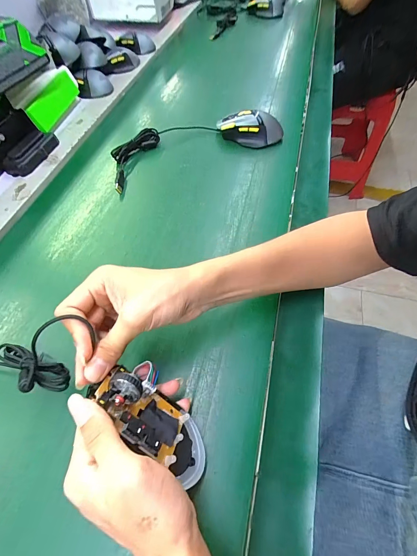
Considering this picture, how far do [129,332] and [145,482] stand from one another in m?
0.100

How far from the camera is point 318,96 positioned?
1.944 ft

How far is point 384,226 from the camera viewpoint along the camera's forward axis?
11.66 inches

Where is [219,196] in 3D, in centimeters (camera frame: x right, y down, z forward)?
(1.7, -12.9, 44.6)

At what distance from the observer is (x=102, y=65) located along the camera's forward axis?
621 mm

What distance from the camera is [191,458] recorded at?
0.789 ft

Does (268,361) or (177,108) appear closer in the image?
(268,361)

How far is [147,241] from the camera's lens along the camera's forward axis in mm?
402

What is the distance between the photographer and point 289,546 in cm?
22.4

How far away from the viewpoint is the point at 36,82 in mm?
550

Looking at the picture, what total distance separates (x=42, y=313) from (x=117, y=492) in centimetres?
24.0

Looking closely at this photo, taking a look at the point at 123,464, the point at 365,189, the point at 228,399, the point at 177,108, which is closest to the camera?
the point at 123,464

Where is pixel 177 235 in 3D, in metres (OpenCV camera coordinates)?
(-0.045, -0.060, 0.403)

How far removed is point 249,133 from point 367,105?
94.4 centimetres

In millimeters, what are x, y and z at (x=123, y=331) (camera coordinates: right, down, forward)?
(-67, 42, 224)

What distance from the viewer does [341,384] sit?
0.378m

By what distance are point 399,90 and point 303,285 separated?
4.092 ft

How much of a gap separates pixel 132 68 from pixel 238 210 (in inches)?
20.62

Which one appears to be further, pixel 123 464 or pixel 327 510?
pixel 327 510

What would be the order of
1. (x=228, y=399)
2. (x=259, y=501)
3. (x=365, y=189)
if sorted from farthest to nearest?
(x=365, y=189) > (x=228, y=399) > (x=259, y=501)

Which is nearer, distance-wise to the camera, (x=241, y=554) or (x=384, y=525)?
(x=241, y=554)

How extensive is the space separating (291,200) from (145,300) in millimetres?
317

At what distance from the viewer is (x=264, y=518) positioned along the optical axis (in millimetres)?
234
